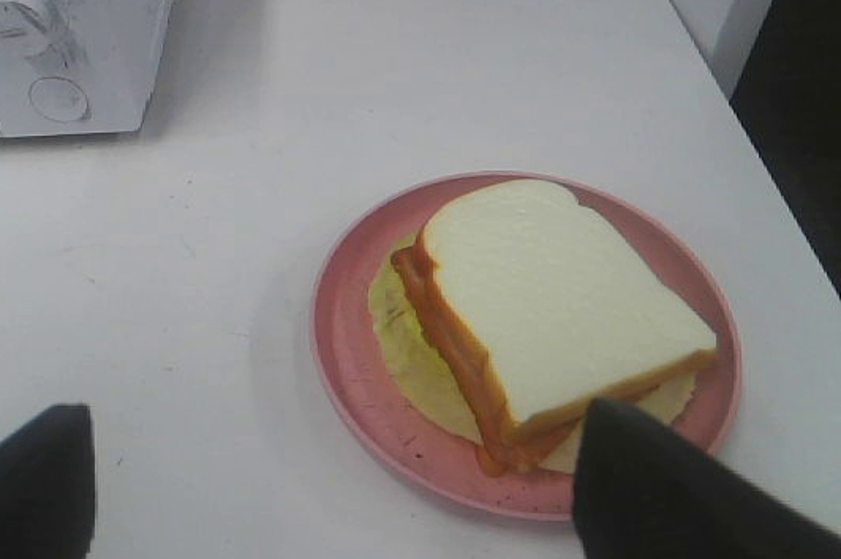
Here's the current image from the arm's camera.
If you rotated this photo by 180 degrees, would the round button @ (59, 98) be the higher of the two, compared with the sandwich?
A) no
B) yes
A)
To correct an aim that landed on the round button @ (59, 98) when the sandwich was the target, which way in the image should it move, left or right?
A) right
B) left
A)
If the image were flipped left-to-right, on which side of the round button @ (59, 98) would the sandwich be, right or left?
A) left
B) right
A)
